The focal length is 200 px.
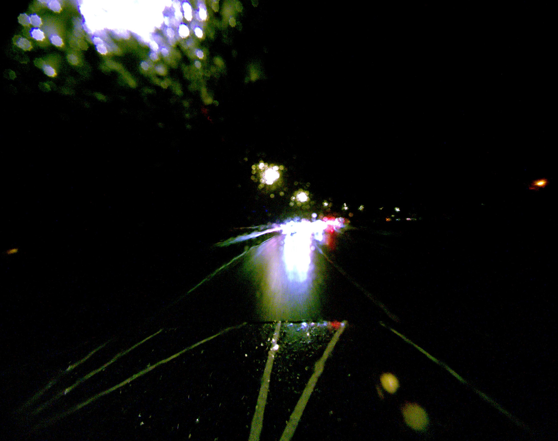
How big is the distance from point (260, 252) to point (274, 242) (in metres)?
5.13

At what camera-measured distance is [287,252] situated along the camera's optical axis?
10577mm

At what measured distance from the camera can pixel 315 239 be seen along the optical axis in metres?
17.0

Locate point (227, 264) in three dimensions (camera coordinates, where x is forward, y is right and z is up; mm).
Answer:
(7721, -2059, -1643)

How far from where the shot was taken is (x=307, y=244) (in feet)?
44.8

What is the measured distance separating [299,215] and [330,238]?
7.77 metres

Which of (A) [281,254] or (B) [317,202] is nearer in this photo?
(B) [317,202]

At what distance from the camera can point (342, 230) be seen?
1039 inches

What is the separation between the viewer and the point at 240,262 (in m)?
8.20

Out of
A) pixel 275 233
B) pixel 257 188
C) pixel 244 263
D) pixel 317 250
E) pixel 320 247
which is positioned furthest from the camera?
pixel 257 188

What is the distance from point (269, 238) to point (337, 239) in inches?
246

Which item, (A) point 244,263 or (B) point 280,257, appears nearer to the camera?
(A) point 244,263

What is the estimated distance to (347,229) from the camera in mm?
24319

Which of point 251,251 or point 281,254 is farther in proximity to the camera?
point 251,251

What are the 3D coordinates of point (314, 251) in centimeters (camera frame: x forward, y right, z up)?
(1063, 187, -155)

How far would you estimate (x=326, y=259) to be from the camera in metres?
8.49

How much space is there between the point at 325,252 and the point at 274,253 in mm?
2610

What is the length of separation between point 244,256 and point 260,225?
67.3 ft

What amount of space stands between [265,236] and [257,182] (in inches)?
508

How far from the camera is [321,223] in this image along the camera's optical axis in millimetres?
57563

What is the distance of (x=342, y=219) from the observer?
72622 mm

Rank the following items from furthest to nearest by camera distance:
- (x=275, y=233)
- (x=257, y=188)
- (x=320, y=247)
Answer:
(x=257, y=188), (x=275, y=233), (x=320, y=247)

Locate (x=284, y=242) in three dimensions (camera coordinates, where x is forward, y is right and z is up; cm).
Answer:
(1572, 37, -155)
